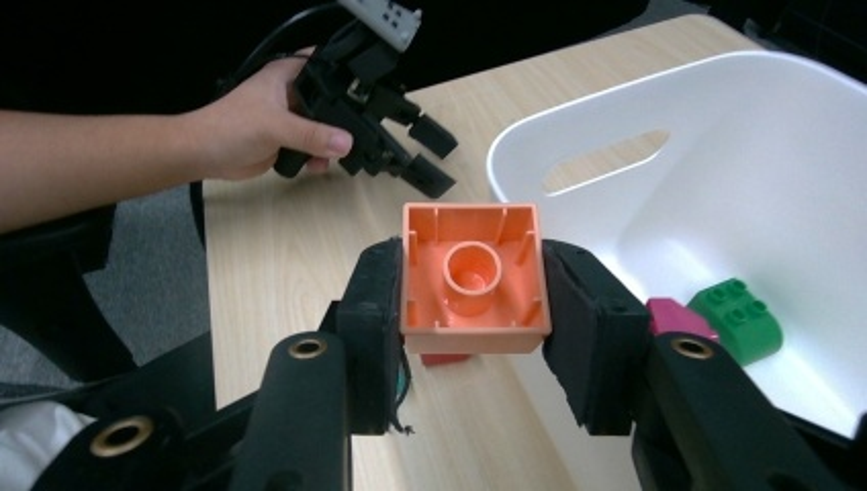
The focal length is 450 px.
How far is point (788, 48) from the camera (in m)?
1.448
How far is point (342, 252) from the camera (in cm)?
35.6
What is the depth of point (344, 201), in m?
0.389
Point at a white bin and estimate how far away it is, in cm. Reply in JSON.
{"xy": [573, 131], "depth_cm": 22.4}
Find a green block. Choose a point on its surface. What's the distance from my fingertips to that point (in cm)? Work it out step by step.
Where the fingertips would meet: at (467, 270), depth ≈ 11.2 cm
Green block: at (739, 318), depth ≈ 26.8 cm
Ahead = object depth - fingertip depth = 26.8 - 11.2 = 15.6 cm
Right of the fingertips ≈ 17.7 cm
Down from the fingertips ≈ 3.8 cm
Straight-line distance = sqrt(ahead^2 + right^2 + down^2) = sqrt(15.6^2 + 17.7^2 + 3.8^2) = 23.9 cm
